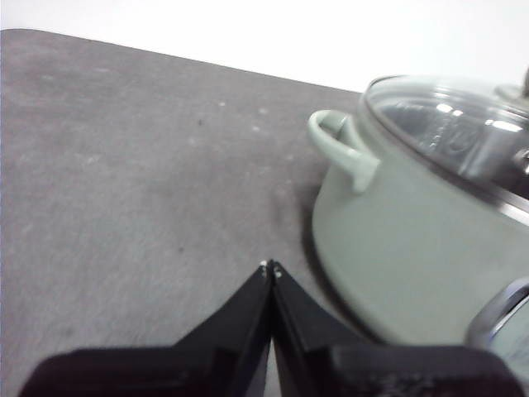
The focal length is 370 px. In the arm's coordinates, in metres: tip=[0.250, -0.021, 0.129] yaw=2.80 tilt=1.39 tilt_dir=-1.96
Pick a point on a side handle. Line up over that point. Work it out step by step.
Side handle: pixel (342, 150)
Going straight down, the gripper lands: below the picture
Offset right in the picture ≈ 0.046 m
Offset up in the picture ≈ 0.118 m
Picture right, in the arm's axes = (cos(yaw), sin(yaw)) = (cos(2.80), sin(2.80)) = (-0.942, 0.335)
Picture up, in the arm's axes = (-sin(yaw), cos(yaw)) = (-0.335, -0.942)
Move = offset right * picture right + offset up * picture up = 0.046 * (-0.942, 0.335) + 0.118 * (-0.335, -0.942) = (-0.083, -0.096) m
Target = tip + move = (0.250, -0.021) + (-0.083, -0.096) = (0.167, -0.117) m
Length of the move = sqrt((-0.083)^2 + (-0.096)^2) = 0.127 m
Lined up to begin with (within 0.02 m)? 0.127 >= 0.02, so no
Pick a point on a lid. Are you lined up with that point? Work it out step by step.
Lid: pixel (451, 123)
Going straight down, the gripper lands: below the picture
Offset right in the picture ≈ 0.173 m
Offset up in the picture ≈ 0.239 m
Picture right, in the arm's axes = (cos(yaw), sin(yaw)) = (cos(2.80), sin(2.80)) = (-0.942, 0.335)
Picture up, in the arm's axes = (-sin(yaw), cos(yaw)) = (-0.335, -0.942)
Move = offset right * picture right + offset up * picture up = 0.173 * (-0.942, 0.335) + 0.239 * (-0.335, -0.942) = (-0.243, -0.167) m
Target = tip + move = (0.250, -0.021) + (-0.243, -0.167) = (0.007, -0.188) m
Length of the move = sqrt((-0.243)^2 + (-0.167)^2) = 0.295 m
Lined up (within 0.02 m)? 0.295 >= 0.02, so no
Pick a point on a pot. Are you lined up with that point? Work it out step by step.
Pot: pixel (413, 239)
Going straight down, the gripper lands: below the picture
Offset right in the picture ≈ 0.091 m
Offset up in the picture ≈ 0.076 m
Picture right, in the arm's axes = (cos(yaw), sin(yaw)) = (cos(2.80), sin(2.80)) = (-0.942, 0.335)
Picture up, in the arm's axes = (-sin(yaw), cos(yaw)) = (-0.335, -0.942)
Move = offset right * picture right + offset up * picture up = 0.091 * (-0.942, 0.335) + 0.076 * (-0.335, -0.942) = (-0.111, -0.041) m
Target = tip + move = (0.250, -0.021) + (-0.111, -0.041) = (0.139, -0.062) m
Length of the move = sqrt((-0.111)^2 + (-0.041)^2) = 0.118 m
Lined up (within 0.02 m)? 0.118 >= 0.02, so no
